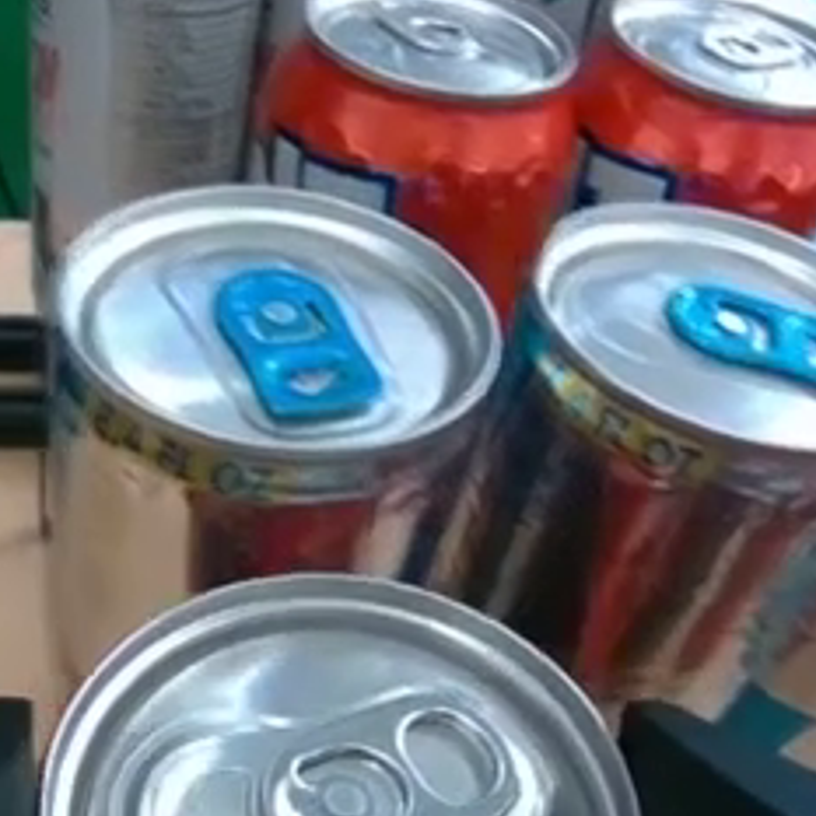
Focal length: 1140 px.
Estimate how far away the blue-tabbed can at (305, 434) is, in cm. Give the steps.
Actual size ≈ 4.8 cm
Edges: (54, 434), (478, 434)
Size in pixels = 478 - 54 = 424 px
Depth = focal length × actual size / size in pixels = 1140 × 4.8 / 424 = 12.9 cm
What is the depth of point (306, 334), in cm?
12.9
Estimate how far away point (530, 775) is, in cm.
10.0
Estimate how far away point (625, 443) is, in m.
0.13
